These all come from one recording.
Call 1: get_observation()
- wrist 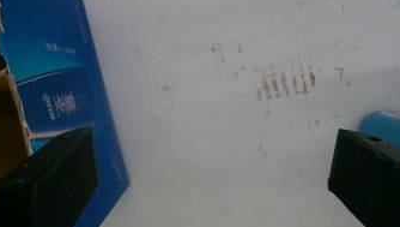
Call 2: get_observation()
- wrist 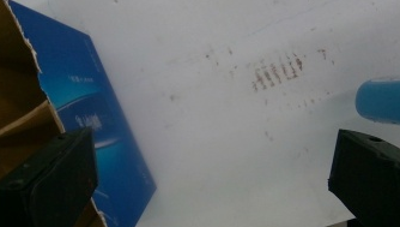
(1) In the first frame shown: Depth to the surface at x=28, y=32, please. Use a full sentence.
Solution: The distance between the camera and the surface at x=28, y=32 comes out to 191 mm.
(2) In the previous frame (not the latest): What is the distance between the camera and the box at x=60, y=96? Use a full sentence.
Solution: In camera coordinates, the box at x=60, y=96 has a depth of 219 mm.
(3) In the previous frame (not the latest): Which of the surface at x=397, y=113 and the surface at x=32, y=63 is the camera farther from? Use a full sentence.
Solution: Comparing how far the surface at x=397, y=113 and the surface at x=32, y=63 are from the camera, the farther is the surface at x=397, y=113.
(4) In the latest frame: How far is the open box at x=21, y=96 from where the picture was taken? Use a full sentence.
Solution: The z-distance from the camera to the open box at x=21, y=96 is 322 mm.
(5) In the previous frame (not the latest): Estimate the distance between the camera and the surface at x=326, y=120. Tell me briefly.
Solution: The surface at x=326, y=120 sits 332 mm from the camera.
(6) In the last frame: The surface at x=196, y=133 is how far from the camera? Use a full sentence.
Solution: The camera is separated from the surface at x=196, y=133 by 379 mm.
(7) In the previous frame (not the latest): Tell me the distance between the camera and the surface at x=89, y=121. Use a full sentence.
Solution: The distance between the camera and the surface at x=89, y=121 comes out to 265 mm.
